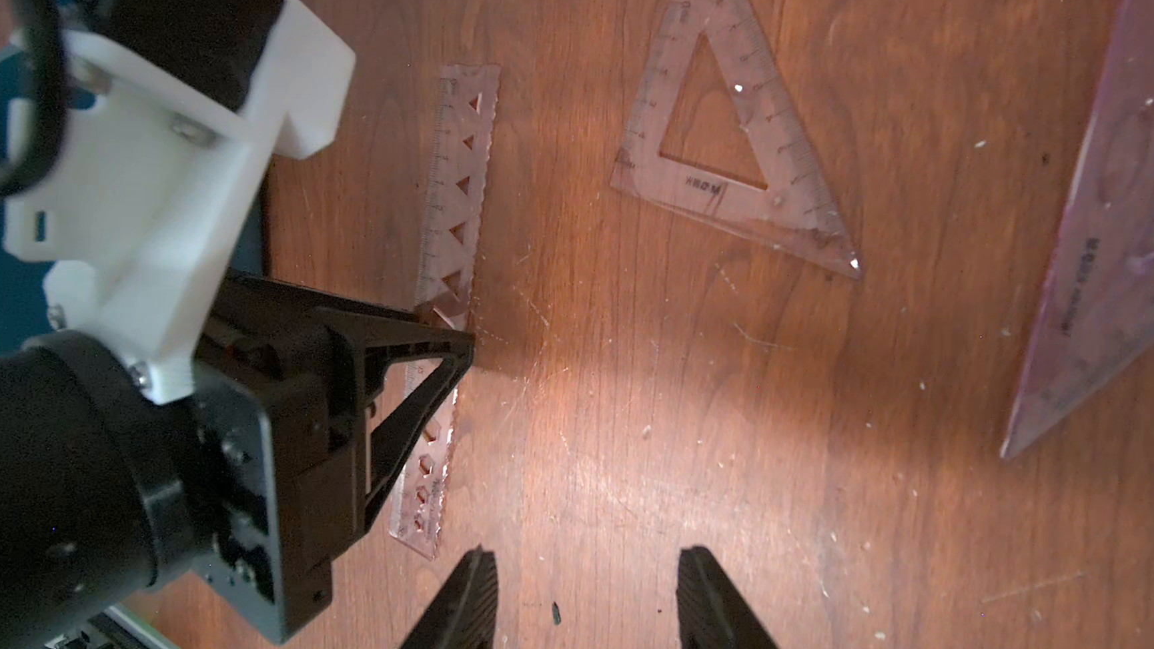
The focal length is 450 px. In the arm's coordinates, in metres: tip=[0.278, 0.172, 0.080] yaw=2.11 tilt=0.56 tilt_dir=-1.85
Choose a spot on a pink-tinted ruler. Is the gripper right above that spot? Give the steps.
Pink-tinted ruler: at (471, 83)
Where the gripper would land: (674, 465)
Error right in the picture ≈ -0.085 m
Error up in the picture ≈ 0.136 m
Picture right, in the arm's axes = (cos(yaw), sin(yaw)) = (cos(2.11), sin(2.11)) = (-0.513, 0.858)
Picture up, in the arm's axes = (-sin(yaw), cos(yaw)) = (-0.858, -0.513)
Move = error right × picture right + error up × picture up = -0.085 × (-0.513, 0.858) + 0.136 × (-0.858, -0.513) = (-0.073, -0.143) m
Goal = tip + move = (0.278, 0.172) + (-0.073, -0.143) = (0.205, 0.029) m
Distance to move = √((-0.073)² + (-0.143)²) = 0.161 m
Lined up (within 0.02 m)? 0.161 ≥ 0.02, so no
